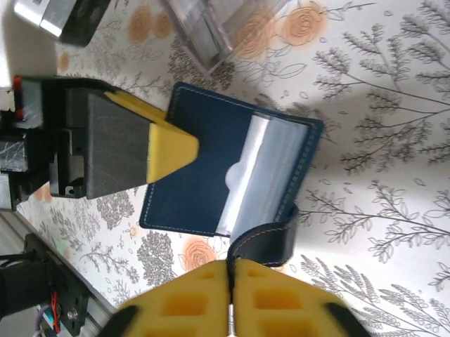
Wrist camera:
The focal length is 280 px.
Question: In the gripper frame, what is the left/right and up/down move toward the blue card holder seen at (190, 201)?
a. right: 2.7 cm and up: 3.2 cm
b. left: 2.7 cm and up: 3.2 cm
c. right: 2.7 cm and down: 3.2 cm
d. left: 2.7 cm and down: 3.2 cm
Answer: d. left: 2.7 cm and down: 3.2 cm

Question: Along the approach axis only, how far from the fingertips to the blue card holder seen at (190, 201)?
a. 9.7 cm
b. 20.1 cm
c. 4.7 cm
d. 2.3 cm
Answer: a. 9.7 cm

